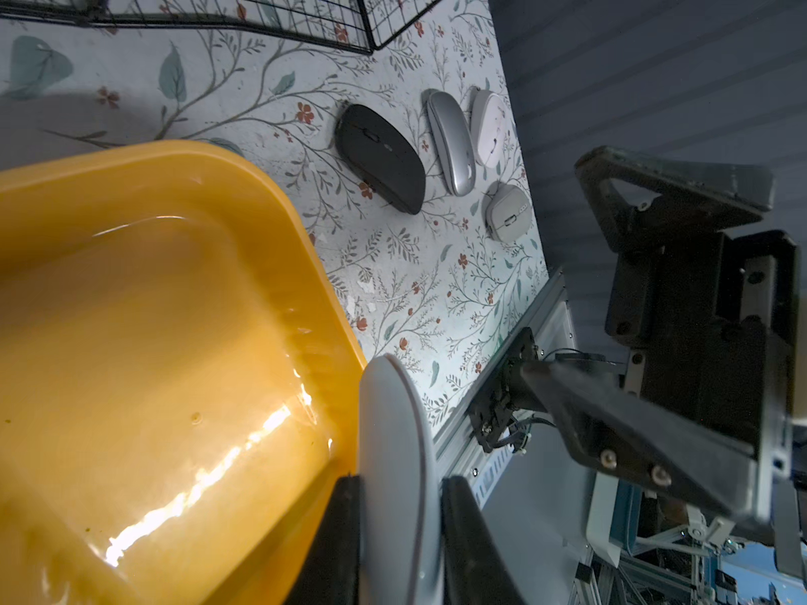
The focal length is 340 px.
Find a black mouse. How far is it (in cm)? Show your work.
Location: (376, 149)
Endpoints: (340, 117), (424, 196)
Size in pixels = √((424 - 340)² + (196 - 117)²) = 115 px
Actual size ≈ 10.5 cm
Depth = focal length · actual size / size in pixels = 340 · 10.5 / 115 = 31.0 cm
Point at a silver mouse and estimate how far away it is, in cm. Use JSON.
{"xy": [447, 120], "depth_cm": 37.7}
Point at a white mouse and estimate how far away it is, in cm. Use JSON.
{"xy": [487, 129], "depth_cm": 43.2}
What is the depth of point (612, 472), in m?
0.15
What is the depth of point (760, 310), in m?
0.14
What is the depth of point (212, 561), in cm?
19.9
